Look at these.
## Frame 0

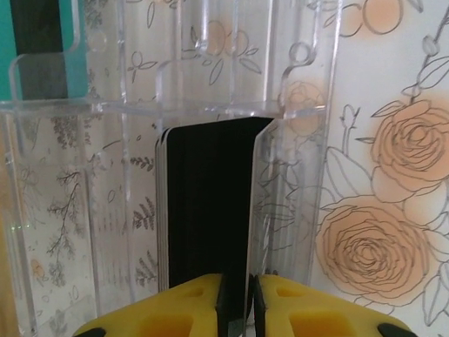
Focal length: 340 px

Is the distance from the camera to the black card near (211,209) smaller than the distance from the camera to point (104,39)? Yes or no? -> yes
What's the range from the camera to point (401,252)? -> Point (401,252) sits about 4.5 in away.
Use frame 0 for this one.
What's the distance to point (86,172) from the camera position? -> Maybe 7.5 in.
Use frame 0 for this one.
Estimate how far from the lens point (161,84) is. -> The depth is 5.9 in.
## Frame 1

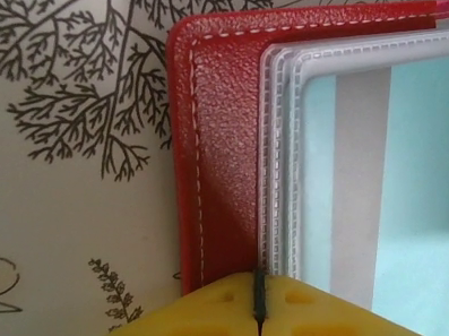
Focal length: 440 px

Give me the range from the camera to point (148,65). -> I'd estimate 2.9 in.
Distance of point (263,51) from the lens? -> Estimated at 3.0 in.
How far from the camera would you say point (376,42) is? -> Roughly 3.2 in.
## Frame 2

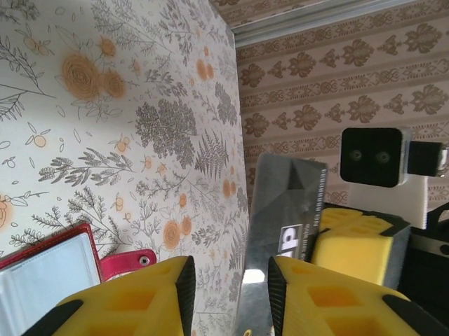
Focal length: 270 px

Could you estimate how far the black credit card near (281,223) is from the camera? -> 4.5 in.
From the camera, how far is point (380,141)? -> Its depth is about 7.2 in.
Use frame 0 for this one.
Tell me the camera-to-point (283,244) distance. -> 5.4 in.
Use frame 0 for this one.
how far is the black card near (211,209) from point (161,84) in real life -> The distance is about 2.9 in.
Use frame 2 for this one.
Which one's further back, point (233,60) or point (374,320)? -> That would be point (233,60).
